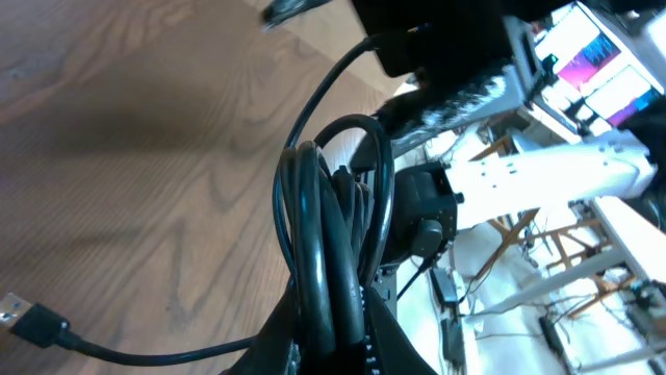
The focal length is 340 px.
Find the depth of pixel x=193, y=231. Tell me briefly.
Looks like 36.5 centimeters.

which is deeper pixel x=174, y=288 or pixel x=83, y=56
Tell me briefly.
Farther: pixel x=83, y=56

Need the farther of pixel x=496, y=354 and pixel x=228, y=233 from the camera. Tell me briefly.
Looks like pixel x=496, y=354.

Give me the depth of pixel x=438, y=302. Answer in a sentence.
It's about 185.8 centimeters away.

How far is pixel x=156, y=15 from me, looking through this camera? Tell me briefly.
Around 56.9 centimeters.

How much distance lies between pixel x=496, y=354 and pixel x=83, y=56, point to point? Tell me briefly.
Roughly 215.9 centimeters.

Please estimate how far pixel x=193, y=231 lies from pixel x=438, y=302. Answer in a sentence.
I get 175.9 centimeters.

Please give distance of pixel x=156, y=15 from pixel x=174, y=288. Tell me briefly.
Estimated: 48.6 centimeters.

